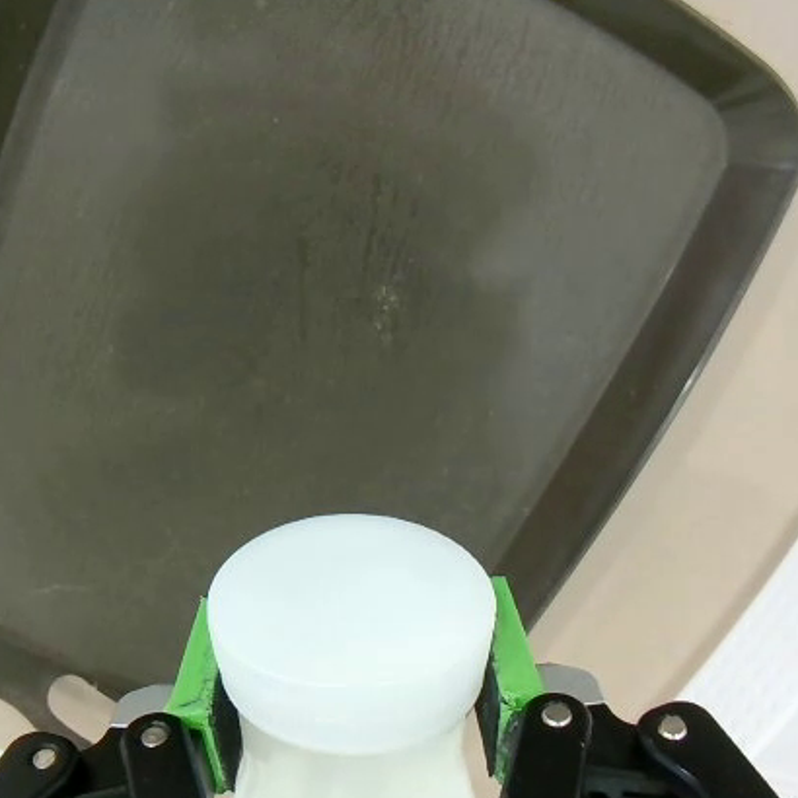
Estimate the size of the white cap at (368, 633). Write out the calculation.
Actual span ≈ 4.8 cm
Opposite edges: (211, 633), (491, 633)
Span in the image = 491 − 211 = 280 px
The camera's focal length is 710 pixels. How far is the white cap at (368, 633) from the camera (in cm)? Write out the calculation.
Depth = focal length × actual span ÷ span in the image = 710 × 4.8 ÷ 280 = 12.2 cm
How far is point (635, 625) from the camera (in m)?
0.33
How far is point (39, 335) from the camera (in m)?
0.26
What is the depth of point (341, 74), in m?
0.22
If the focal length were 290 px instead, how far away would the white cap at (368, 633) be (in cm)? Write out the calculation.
Depth = focal length × actual span ÷ span in the image = 290 × 4.8 ÷ 280 = 5.0 cm
